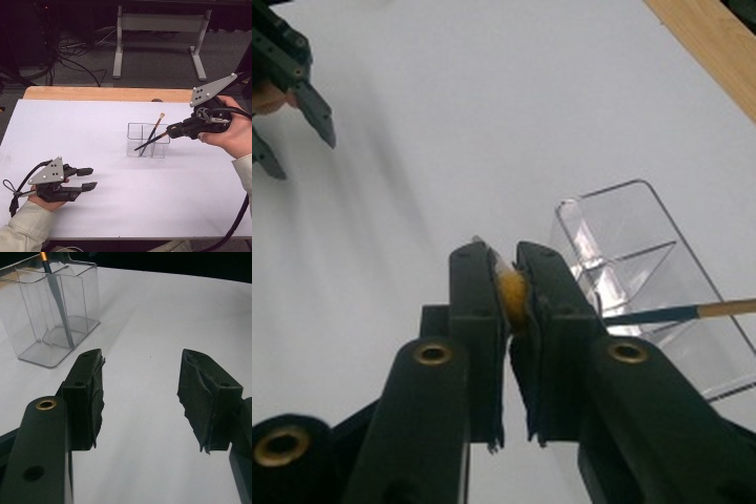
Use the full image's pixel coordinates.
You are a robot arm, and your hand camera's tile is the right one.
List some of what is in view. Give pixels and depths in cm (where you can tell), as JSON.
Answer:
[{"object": "holder", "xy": [710, 356]}, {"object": "standing brush", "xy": [700, 311], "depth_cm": 24.8}, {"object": "held brush", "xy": [507, 290]}]

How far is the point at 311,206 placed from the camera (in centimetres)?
38.0

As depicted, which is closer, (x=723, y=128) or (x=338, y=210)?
(x=338, y=210)

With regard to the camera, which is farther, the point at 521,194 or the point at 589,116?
the point at 589,116

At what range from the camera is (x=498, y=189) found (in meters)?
0.396

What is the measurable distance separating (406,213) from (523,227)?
10.0 centimetres

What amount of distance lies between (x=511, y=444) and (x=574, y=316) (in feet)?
0.820

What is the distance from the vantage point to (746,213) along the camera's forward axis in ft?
1.301

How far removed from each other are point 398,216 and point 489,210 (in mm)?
78

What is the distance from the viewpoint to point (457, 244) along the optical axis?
0.370m

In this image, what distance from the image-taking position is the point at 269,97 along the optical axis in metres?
0.327

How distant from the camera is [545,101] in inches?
17.55

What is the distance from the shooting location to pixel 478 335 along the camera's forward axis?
0.081 meters

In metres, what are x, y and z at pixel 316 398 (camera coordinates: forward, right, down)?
(0.308, -0.132, 0.103)

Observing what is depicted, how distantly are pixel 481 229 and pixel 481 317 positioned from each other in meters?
0.298

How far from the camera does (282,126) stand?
41.8cm

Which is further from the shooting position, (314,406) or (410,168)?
(410,168)

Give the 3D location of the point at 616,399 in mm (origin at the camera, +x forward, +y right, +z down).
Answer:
(65, 16, 21)
